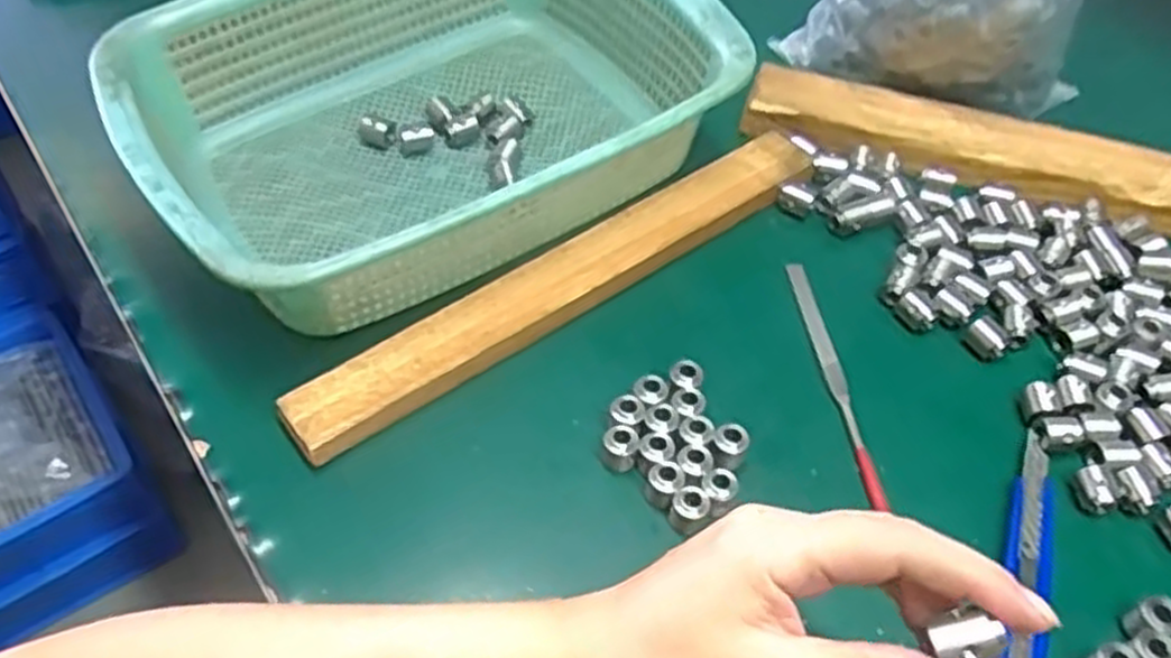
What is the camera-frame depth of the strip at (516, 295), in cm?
45.0
